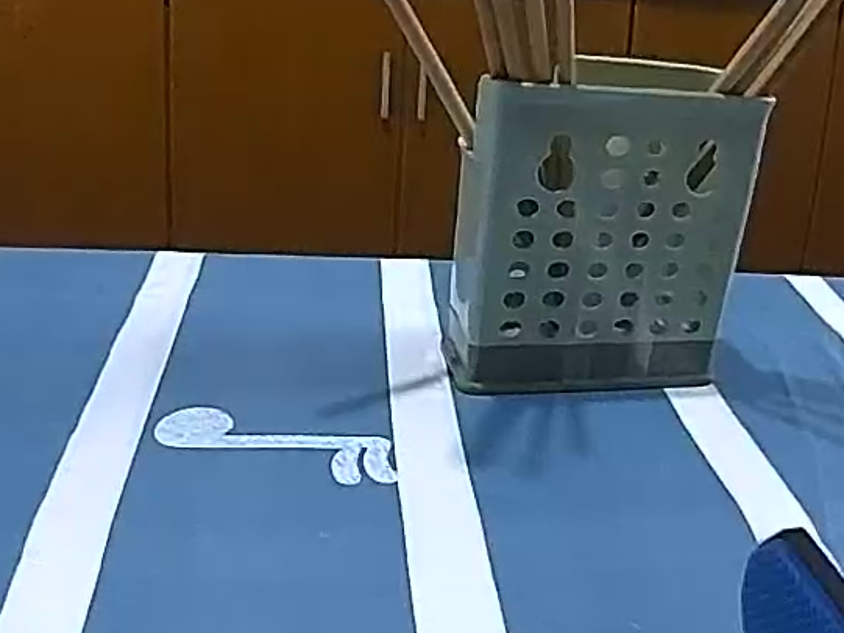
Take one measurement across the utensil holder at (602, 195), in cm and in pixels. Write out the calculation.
Physical span ~ 15.6 cm
Edge pixels: (592, 388), (623, 59)
Span in pixels = sqrt((623 - 592)**2 + (388 - 59)**2) = 330 px
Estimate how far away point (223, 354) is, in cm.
45.2
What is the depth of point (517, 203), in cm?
39.6
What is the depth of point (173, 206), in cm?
157.0
